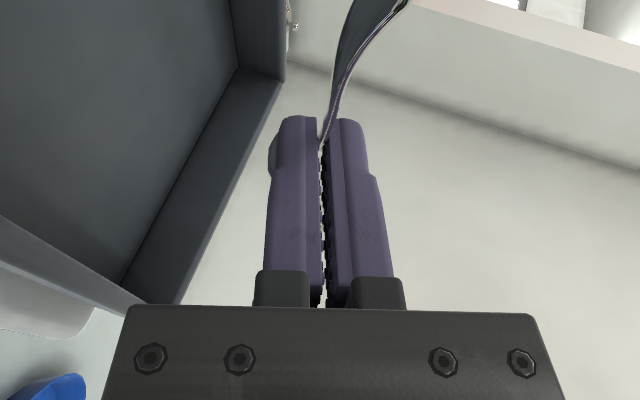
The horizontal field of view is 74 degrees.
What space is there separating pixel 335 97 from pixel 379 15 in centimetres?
2.9

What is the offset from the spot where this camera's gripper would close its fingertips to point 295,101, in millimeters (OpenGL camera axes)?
(-42, 153, -616)

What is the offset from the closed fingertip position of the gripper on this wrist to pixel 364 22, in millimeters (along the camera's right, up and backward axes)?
(6, 4, 74)

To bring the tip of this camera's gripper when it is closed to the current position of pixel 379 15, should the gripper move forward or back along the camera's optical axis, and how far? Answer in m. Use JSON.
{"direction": "back", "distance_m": 0.078}

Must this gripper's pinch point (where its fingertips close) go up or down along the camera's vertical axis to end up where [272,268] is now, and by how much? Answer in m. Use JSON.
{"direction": "down", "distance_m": 0.033}

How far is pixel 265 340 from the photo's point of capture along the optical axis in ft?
0.218

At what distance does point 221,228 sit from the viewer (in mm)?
644

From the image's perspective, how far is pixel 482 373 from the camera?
6.7 centimetres

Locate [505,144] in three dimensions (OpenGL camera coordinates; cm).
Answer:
(32.1, 9.6, -74.1)

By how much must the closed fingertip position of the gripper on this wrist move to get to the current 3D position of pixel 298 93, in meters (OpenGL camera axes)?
(-0.038, 0.169, -0.624)

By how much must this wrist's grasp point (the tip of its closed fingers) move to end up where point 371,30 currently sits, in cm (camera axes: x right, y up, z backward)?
(0.7, 0.3, 7.6)

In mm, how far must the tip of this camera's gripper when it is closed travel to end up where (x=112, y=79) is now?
84

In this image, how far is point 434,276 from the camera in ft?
2.090

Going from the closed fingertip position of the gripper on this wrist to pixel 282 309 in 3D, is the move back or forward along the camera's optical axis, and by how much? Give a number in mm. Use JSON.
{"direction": "back", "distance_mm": 59}

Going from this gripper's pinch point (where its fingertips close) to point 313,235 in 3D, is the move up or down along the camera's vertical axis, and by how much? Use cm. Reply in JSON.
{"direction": "down", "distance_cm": 2.6}

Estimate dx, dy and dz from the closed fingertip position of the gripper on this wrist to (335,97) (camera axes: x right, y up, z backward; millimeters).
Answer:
(3, 0, 50)

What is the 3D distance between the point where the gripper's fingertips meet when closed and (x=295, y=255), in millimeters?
50

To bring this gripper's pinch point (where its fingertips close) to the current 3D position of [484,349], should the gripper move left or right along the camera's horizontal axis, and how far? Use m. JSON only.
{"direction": "right", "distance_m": 0.027}
